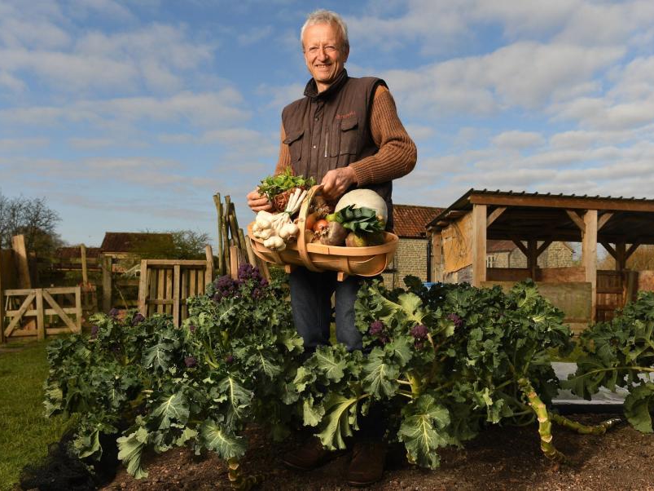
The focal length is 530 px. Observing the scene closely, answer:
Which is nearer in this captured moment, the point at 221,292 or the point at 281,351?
the point at 281,351

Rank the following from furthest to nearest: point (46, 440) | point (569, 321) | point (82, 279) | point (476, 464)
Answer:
point (82, 279), point (569, 321), point (46, 440), point (476, 464)

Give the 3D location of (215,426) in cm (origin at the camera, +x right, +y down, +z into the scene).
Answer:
(-49, 80, 238)

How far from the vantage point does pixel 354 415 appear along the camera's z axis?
2.53 m

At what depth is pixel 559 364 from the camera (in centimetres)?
510

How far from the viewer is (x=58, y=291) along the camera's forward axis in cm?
1126

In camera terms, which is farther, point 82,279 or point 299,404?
point 82,279

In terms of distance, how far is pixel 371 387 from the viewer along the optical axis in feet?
7.58

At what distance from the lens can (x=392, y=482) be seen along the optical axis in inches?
105

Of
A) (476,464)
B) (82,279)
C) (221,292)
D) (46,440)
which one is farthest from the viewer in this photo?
(82,279)

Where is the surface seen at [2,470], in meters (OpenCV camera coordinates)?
(-2.07, 1.43, 3.45)

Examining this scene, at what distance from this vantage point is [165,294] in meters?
11.0

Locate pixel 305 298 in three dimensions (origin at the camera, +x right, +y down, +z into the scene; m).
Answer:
(-0.12, 0.30, 2.99)

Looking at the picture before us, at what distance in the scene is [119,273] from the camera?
1410 centimetres

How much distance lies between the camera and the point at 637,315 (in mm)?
3308

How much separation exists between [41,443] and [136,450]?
7.11 ft

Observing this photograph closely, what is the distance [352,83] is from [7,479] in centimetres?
312

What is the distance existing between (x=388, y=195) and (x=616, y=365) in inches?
73.2

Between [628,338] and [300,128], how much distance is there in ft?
7.74

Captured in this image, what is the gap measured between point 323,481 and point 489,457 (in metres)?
0.92

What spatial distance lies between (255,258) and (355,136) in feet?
25.3

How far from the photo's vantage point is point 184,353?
2.82 meters
